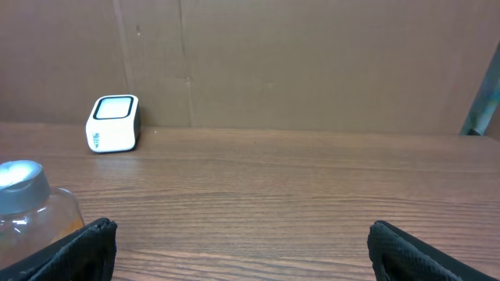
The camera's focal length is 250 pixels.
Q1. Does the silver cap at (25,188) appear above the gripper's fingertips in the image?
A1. yes

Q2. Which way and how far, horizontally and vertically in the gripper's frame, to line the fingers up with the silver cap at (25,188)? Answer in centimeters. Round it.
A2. 15cm left, then 3cm down

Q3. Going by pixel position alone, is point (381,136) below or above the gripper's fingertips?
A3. above

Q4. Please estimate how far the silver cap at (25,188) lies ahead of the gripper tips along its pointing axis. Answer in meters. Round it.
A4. around 0.06m

